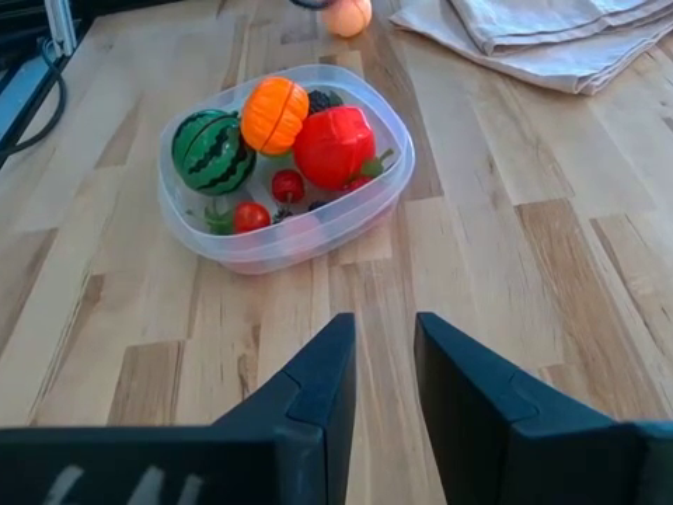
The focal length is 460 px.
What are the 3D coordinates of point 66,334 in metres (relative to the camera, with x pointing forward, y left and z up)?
(0.295, 0.174, -0.053)

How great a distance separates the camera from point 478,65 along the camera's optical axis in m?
0.422

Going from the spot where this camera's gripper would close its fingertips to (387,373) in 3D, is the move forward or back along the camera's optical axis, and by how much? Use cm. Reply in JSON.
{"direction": "forward", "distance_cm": 13.6}

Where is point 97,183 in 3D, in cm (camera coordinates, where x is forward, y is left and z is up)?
(39.4, 20.5, 5.9)

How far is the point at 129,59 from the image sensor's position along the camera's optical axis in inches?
21.17

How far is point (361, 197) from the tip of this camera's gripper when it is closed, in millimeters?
157

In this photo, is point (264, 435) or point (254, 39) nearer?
point (264, 435)

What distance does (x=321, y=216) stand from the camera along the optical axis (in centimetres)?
25.6

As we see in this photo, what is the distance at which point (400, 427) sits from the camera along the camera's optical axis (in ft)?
0.739

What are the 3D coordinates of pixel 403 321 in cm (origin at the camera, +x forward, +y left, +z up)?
(26.3, -3.9, -4.0)

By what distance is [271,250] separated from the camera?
0.872ft

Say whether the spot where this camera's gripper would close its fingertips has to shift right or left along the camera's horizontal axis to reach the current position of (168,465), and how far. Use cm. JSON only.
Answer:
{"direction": "left", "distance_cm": 2.7}

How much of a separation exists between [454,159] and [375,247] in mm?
103

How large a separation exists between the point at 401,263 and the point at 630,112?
0.227 metres

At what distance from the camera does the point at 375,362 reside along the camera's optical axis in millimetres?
250

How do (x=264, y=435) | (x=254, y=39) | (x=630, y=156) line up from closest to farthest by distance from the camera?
(x=264, y=435) → (x=630, y=156) → (x=254, y=39)

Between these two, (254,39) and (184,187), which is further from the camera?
(254,39)

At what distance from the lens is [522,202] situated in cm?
30.7

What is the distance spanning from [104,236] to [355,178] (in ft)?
0.646

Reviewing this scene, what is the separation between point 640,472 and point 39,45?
74.8 centimetres

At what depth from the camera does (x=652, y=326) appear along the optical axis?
238mm

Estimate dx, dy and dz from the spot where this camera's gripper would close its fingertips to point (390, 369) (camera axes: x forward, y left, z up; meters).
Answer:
(0.137, -0.016, -0.044)

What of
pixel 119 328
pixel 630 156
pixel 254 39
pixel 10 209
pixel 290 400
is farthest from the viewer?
pixel 254 39

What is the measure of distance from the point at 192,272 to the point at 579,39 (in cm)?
40.0

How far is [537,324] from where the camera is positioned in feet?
0.816

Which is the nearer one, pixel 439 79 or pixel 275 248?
pixel 275 248
